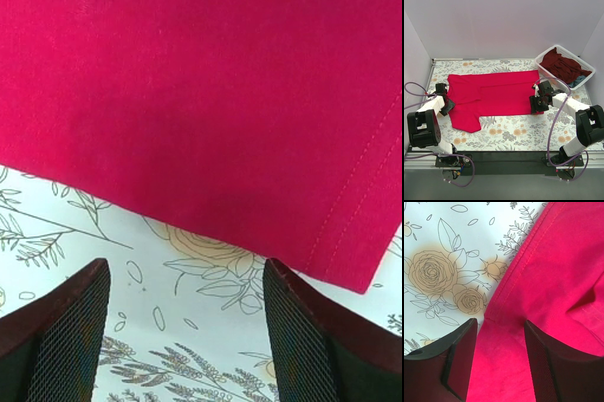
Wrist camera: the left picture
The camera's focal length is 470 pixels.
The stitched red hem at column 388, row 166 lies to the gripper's right.
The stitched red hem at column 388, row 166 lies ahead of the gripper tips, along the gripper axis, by 2 centimetres.
